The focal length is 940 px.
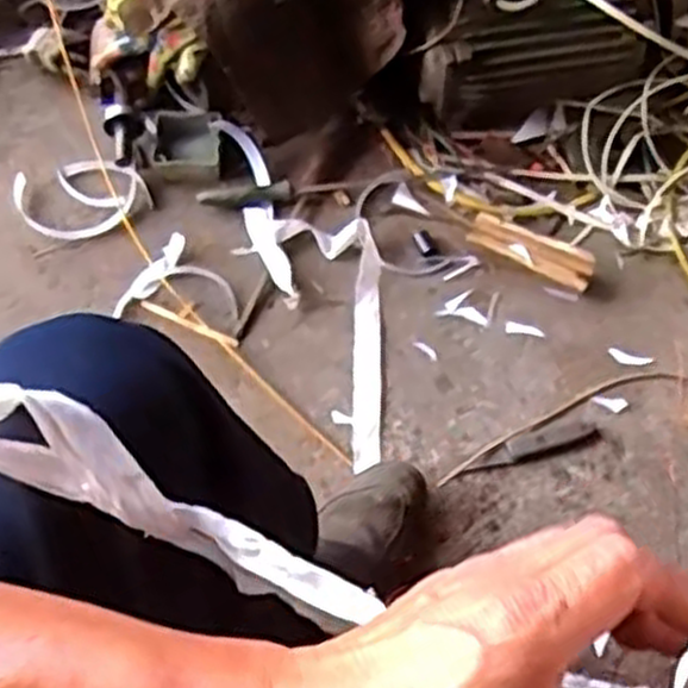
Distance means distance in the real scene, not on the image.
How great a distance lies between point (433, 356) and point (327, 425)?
0.420ft

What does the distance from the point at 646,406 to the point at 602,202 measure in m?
0.227

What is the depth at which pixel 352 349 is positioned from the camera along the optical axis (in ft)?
3.108

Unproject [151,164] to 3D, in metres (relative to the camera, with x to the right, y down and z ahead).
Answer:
(-0.210, -0.196, 1.033)

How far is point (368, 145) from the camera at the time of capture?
1.045 m

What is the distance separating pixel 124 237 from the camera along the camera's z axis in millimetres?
1010

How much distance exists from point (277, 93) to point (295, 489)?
0.427 metres

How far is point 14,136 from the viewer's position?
1.081 metres

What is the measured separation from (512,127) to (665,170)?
0.565 feet

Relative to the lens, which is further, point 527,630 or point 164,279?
point 164,279

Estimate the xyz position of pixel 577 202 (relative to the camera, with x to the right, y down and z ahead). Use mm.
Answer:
(250, -150, 990)

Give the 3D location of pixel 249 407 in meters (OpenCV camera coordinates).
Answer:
(-0.092, 0.061, 0.931)

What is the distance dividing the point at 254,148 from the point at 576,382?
16.79 inches

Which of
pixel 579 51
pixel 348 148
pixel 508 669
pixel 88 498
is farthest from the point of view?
pixel 348 148

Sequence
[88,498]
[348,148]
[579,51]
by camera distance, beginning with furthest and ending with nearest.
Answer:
[348,148], [579,51], [88,498]

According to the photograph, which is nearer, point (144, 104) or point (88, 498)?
point (88, 498)

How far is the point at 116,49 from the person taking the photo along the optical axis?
3.067 feet

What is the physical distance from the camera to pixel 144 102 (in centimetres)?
107.2

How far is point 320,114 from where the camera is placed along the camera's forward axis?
101.4 cm

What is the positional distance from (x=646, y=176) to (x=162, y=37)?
0.517m

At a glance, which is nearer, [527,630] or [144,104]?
[527,630]

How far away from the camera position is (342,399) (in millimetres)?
925

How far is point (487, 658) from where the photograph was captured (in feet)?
0.903
